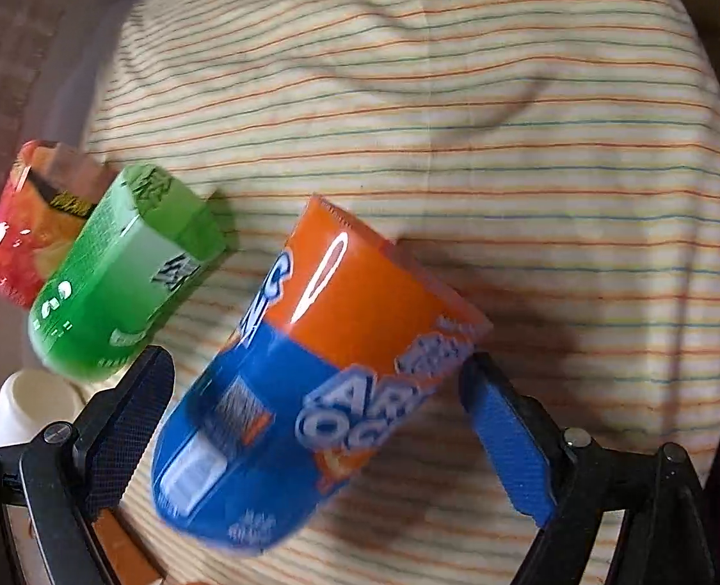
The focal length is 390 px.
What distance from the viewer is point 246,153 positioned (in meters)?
0.182

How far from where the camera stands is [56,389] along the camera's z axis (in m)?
0.219

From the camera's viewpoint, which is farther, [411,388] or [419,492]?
[419,492]

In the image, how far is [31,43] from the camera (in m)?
0.199

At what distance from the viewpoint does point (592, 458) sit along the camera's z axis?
0.071 metres

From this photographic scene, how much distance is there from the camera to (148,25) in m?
0.226

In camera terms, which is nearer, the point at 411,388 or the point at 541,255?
the point at 411,388

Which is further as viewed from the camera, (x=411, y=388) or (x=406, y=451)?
(x=406, y=451)

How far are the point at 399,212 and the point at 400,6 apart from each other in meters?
0.101

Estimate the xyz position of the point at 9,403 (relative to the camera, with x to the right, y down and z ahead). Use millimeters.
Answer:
(-227, 84, 178)

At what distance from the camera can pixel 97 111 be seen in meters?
0.245

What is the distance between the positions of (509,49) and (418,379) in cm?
13.0

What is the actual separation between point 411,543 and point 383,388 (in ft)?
0.305

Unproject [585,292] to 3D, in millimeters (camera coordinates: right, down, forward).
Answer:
(78, 2, 120)

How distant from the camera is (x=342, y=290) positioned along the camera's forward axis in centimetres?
8.7

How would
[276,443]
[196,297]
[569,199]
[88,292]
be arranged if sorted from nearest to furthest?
[276,443] → [569,199] → [88,292] → [196,297]

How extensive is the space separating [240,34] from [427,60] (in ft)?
0.397

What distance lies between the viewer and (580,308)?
0.121 metres

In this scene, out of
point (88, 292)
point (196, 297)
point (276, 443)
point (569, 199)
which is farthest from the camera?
point (196, 297)

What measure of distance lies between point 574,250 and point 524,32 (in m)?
0.090

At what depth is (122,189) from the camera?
0.139 m

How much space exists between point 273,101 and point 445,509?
197 mm

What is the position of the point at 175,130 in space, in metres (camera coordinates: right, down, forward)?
(-0.110, -0.096, 0.204)
